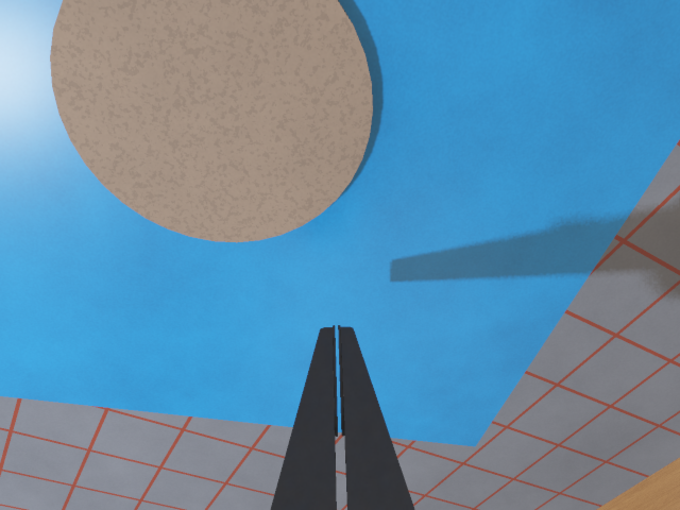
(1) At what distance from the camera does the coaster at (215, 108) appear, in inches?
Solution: It's about 5 inches away.
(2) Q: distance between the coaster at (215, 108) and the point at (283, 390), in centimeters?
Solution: Somewhere around 12 centimeters.
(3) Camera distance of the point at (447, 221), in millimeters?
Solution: About 158 millimeters.
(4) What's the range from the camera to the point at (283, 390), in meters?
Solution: The depth is 0.20 meters.
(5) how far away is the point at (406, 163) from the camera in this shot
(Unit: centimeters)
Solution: Its depth is about 15 centimeters.
